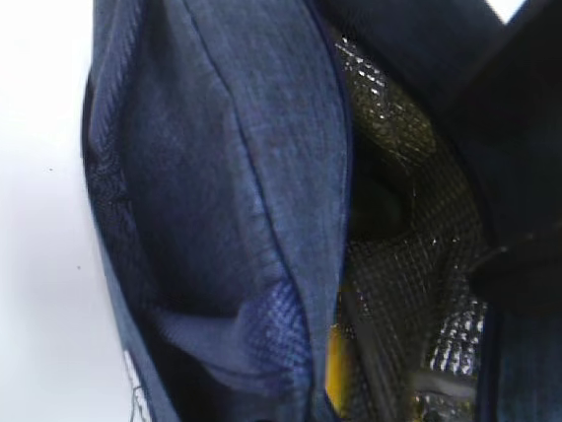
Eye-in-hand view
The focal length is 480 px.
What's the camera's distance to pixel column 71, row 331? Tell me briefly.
The camera sees pixel column 71, row 331 at a depth of 30.1 centimetres.
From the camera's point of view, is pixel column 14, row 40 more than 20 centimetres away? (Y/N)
Y
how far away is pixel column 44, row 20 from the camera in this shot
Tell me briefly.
The depth of pixel column 44, row 20 is 38.8 centimetres.
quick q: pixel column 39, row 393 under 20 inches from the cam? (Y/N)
Y
